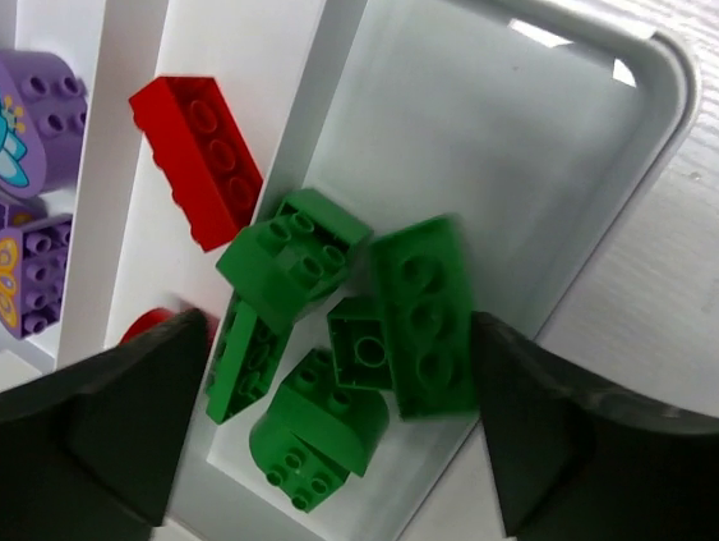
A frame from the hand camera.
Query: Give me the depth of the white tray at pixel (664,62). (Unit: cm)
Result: around 12.2 cm
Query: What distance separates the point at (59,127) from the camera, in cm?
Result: around 21.4 cm
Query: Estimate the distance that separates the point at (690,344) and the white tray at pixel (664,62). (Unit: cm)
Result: around 10.5 cm
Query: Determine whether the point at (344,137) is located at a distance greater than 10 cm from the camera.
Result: yes
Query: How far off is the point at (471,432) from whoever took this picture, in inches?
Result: around 8.5 in
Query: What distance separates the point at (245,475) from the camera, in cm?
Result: around 27.4 cm
